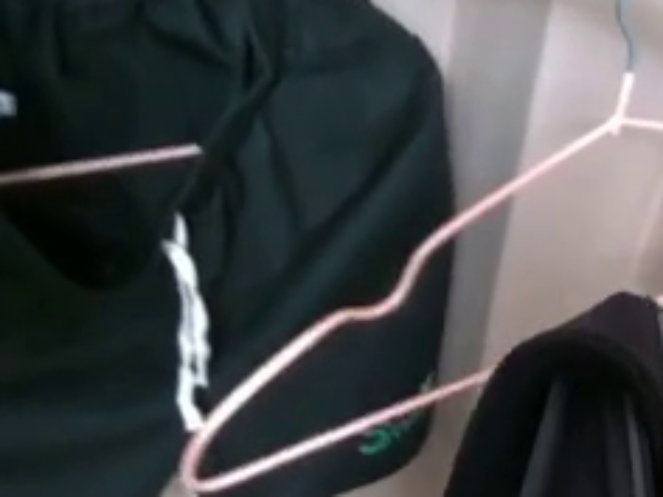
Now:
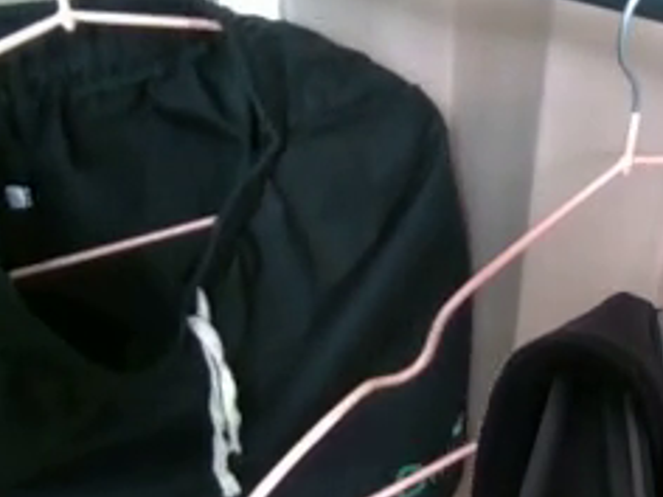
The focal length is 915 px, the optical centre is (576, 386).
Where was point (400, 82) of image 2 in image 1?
[400, 30]
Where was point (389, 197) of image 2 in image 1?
[378, 144]
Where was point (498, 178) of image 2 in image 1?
[489, 137]
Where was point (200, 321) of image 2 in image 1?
[177, 247]
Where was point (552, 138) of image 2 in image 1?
[546, 102]
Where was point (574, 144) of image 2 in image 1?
[568, 110]
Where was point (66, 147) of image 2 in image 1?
[55, 57]
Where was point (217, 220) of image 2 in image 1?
[203, 148]
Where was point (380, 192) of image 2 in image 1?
[370, 138]
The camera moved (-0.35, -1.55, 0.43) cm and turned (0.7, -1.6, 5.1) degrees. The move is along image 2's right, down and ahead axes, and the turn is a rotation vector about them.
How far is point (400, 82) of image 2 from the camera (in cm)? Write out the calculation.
Match in image 1: (400, 30)
Lens distortion: small
Corrected for the turn = (400, 30) rotated by (-0.7, 1.6, -5.1) degrees = (397, 60)
Parallax in y = 60 - 82 = -22 px
Pixels from centre = 60 - 386 = -326 px
Depth = (focal length * move down - pixels from centre * move ahead) / parallax = (915 * (-1.55) - (-326) * 0.43) / (-22) = (-1418.25 - (-140.18)) / (-22) = -1278.07 / (-22) = 58.1 cm
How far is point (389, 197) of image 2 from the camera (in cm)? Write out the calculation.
Match in image 1: (378, 144)
Lens distortion: small
Corrected for the turn = (378, 144) rotated by (-0.7, 1.6, -5.1) degrees = (385, 175)
Parallax in y = 175 - 197 = -22 px
Pixels from centre = 175 - 386 = -211 px
Depth = (focal length * move down - pixels from centre * move ahead) / parallax = (915 * (-1.55) - (-211) * 0.43) / (-22) = (-1418.25 - (-90.73)) / (-22) = -1327.52 / (-22) = 60.3 cm
